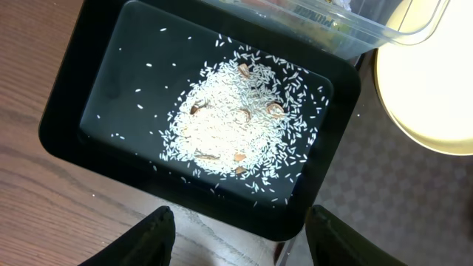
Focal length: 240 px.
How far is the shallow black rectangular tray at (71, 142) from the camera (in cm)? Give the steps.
Physical size ~ 27.6 cm
Opposite edges: (66, 54), (331, 159)
Size in the image = sqrt((331 - 66)**2 + (159 - 54)**2) = 285 px
Distance = focal length * physical size / size in the image = 240 * 27.6 / 285 = 23.2 cm
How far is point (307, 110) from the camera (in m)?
0.264
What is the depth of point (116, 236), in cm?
27.5
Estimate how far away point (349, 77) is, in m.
0.235
